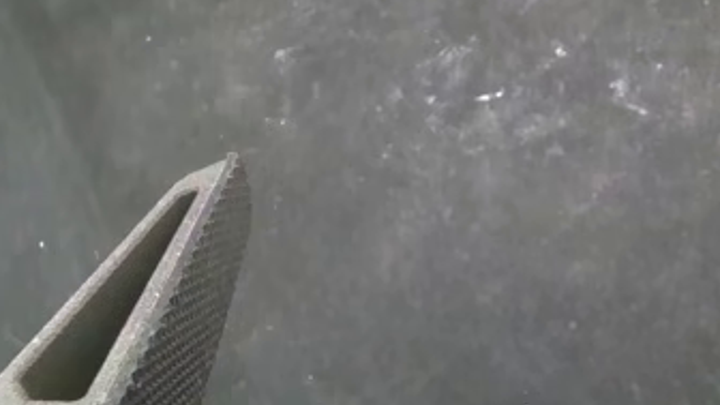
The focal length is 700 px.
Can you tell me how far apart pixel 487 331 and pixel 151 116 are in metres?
0.20

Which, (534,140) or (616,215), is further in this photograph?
(534,140)

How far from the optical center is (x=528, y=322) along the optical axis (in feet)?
0.80

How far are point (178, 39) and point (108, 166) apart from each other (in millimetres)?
75

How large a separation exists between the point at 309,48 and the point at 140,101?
90 millimetres

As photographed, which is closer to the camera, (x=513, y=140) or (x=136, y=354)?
(x=136, y=354)

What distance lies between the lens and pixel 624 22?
0.29 meters

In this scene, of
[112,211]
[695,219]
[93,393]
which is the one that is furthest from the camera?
[112,211]

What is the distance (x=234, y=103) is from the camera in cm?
34.0

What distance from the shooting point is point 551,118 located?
0.28 metres

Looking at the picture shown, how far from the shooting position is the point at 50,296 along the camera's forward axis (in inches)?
12.77

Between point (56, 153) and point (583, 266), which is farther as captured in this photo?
point (56, 153)

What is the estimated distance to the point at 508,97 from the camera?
290 millimetres

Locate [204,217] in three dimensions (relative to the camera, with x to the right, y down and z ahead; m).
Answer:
(-0.026, 0.003, 0.121)

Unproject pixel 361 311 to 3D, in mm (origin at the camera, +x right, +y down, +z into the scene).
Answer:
(1, 42, 269)

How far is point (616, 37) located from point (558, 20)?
0.090ft

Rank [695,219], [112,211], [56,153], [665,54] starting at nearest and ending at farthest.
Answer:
[695,219] → [665,54] → [112,211] → [56,153]

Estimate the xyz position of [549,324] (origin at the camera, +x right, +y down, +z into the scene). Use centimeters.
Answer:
(6.8, 4.4, 24.1)

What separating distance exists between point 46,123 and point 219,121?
101mm

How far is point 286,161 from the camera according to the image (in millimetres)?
315

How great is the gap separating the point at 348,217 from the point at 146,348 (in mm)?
195

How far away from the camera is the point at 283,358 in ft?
0.89

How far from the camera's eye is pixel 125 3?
1.312ft
